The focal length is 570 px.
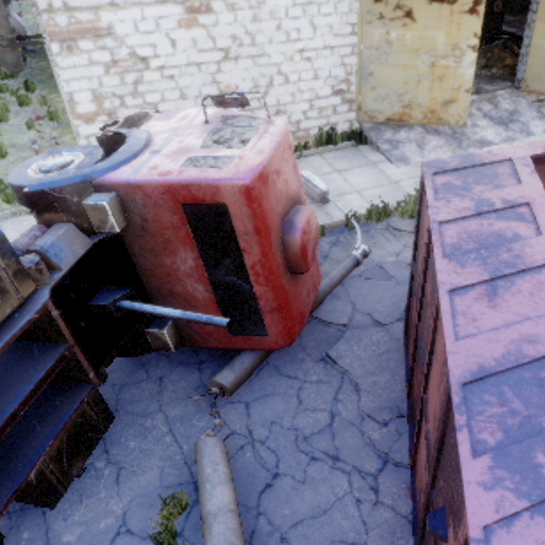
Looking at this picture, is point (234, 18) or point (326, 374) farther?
point (234, 18)

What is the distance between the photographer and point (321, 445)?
7608mm

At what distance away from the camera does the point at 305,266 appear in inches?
308

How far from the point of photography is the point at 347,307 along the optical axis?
960 centimetres

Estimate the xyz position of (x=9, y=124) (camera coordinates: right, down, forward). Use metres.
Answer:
(-6.59, -3.85, 16.10)

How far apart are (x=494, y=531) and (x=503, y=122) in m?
13.8

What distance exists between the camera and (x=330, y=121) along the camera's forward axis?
1429 cm

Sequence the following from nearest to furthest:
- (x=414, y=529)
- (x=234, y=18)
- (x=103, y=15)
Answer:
1. (x=414, y=529)
2. (x=103, y=15)
3. (x=234, y=18)

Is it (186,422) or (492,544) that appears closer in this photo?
(492,544)

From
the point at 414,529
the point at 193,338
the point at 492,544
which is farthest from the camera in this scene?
the point at 193,338

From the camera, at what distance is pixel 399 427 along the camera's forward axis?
762 cm

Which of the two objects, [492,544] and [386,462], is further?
[386,462]

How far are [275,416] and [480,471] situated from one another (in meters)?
4.62

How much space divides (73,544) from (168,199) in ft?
13.4

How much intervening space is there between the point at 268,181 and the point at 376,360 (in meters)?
3.30

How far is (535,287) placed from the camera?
5104 millimetres

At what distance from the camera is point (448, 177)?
6.81m

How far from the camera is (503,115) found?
15058mm

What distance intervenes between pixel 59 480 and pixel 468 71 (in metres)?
12.0

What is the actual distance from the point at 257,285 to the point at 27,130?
35.3ft

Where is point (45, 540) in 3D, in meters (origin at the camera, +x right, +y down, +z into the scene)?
(-2.48, 3.04, 7.04)

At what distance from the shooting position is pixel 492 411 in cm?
407

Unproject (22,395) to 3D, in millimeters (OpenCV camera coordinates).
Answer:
(-2579, 1310, 6646)
